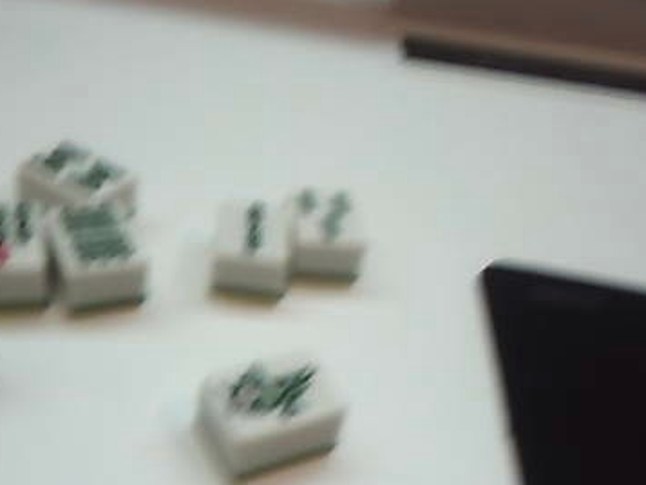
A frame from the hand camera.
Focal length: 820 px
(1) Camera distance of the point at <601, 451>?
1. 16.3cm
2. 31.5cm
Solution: 2
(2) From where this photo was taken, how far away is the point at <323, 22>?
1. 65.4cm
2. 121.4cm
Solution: 1
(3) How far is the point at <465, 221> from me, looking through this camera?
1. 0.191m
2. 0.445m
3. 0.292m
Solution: 2
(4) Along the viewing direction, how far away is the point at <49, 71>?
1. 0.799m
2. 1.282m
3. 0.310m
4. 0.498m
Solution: 4
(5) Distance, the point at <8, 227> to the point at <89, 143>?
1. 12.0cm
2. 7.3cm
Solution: 1
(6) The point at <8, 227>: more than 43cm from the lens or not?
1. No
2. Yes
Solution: 1
